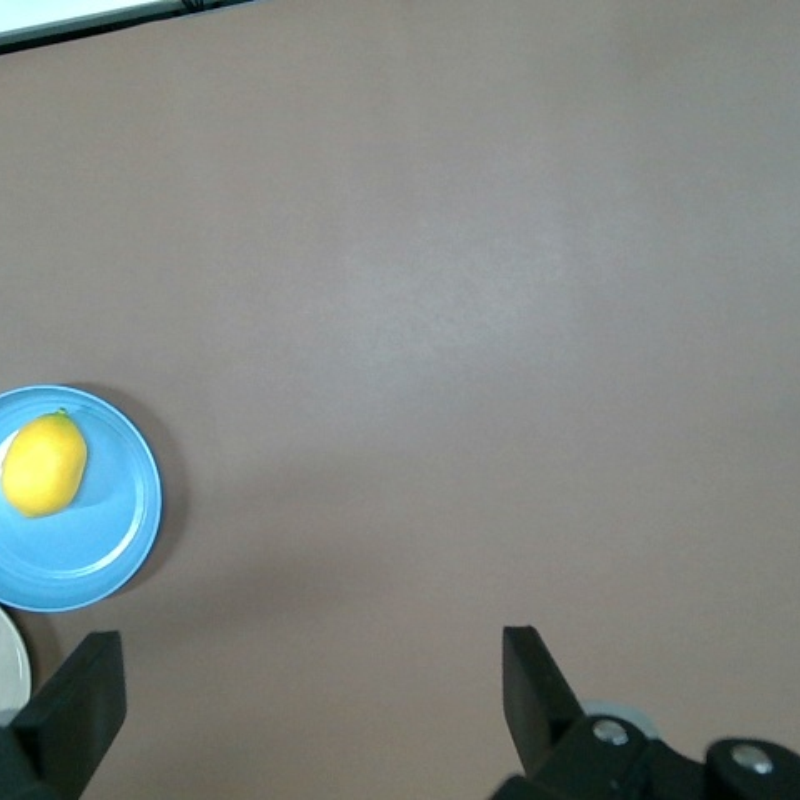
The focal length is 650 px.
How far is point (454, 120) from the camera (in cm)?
57.8
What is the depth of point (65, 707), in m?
0.119
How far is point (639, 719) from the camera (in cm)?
59.4
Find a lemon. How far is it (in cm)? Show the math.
Position in the image: (45, 465)
Opposite edges: (24, 426), (64, 507)
Span in the image = √((64 - 24)² + (507 - 426)²) = 90 px
Actual span ≈ 7.4 cm
Distance from the camera = focal length · actual span / span in the image = 650 · 7.4 / 90 = 53.4 cm
